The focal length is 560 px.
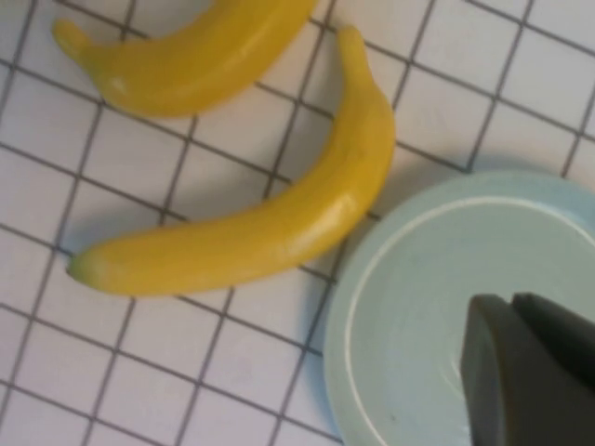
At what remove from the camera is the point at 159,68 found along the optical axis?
27.6 centimetres

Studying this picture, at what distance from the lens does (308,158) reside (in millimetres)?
309

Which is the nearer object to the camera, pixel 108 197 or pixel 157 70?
pixel 157 70

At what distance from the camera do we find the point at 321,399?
1.034 feet

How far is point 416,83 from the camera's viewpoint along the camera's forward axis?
1.005ft

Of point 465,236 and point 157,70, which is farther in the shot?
point 465,236

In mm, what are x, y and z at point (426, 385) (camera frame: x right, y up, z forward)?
(71, -82, 310)

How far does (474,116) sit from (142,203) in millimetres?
187

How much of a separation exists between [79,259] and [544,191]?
24.4cm

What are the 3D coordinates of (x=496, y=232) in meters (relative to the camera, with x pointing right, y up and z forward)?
(0.108, 0.001, 0.305)

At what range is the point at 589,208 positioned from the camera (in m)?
0.298

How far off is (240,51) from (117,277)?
0.128 metres

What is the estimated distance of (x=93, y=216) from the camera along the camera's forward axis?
1.030 feet

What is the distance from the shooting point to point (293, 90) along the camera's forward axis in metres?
0.308

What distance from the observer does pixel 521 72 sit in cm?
30.5

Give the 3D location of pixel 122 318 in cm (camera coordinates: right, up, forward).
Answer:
(-9.7, -4.7, 31.7)

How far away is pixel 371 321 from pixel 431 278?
1.58 inches

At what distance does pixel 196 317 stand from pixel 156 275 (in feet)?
0.140

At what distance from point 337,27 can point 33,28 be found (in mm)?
166

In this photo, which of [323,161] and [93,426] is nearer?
[323,161]

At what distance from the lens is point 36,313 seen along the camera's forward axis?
1.041 ft
